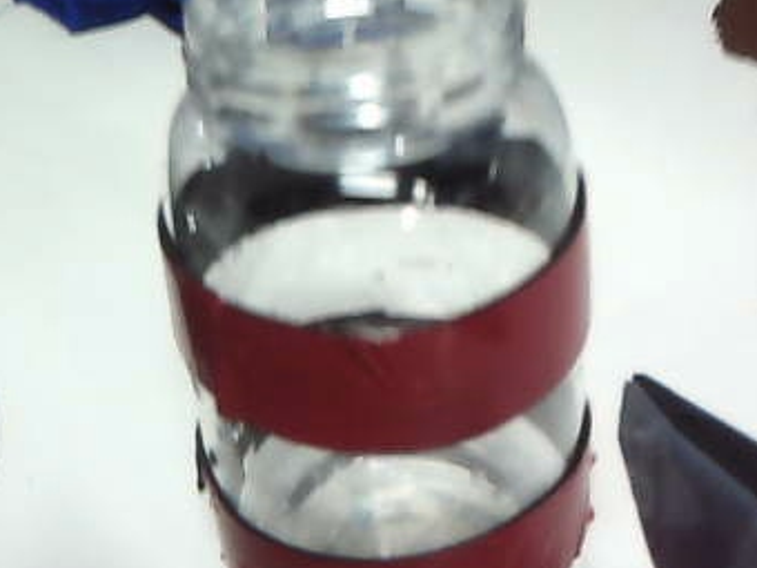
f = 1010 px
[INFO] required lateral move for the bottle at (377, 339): Right
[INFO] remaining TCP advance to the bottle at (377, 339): 3.3 centimetres
